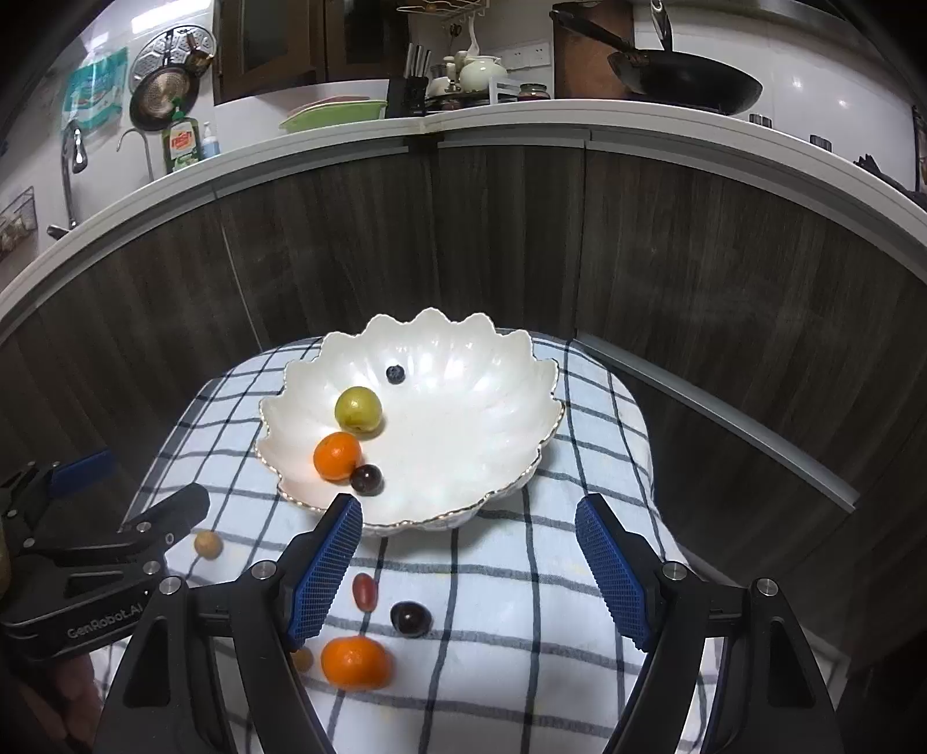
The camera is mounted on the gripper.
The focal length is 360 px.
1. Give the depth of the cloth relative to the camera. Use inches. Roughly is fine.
7
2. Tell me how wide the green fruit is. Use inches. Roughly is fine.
2
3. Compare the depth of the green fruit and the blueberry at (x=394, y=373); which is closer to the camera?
green fruit
